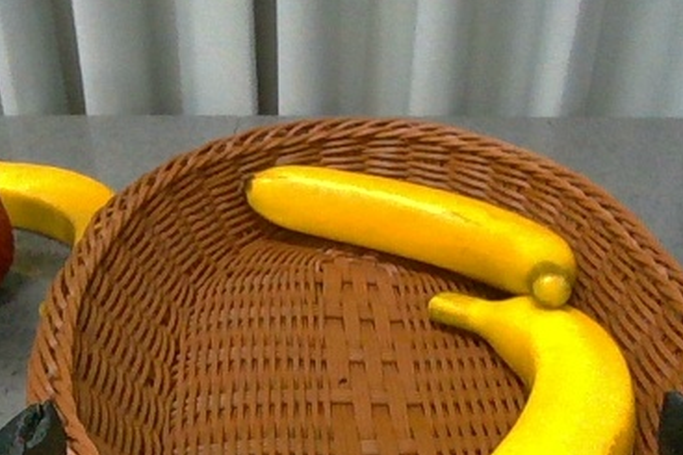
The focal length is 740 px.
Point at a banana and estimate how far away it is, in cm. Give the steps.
Location: (477, 240)
Opposite edges: (403, 255), (424, 185)
Apparent span = sqrt((424 - 403)^2 + (255 - 185)^2) = 73 px
True span ≈ 3.8 cm
Depth = focal length * true span / apparent span = 740 * 3.8 / 73 = 38.5 cm
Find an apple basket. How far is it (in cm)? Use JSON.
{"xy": [271, 413], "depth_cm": 30.6}
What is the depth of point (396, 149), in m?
0.429
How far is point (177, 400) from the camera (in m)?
0.310
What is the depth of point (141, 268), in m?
0.349
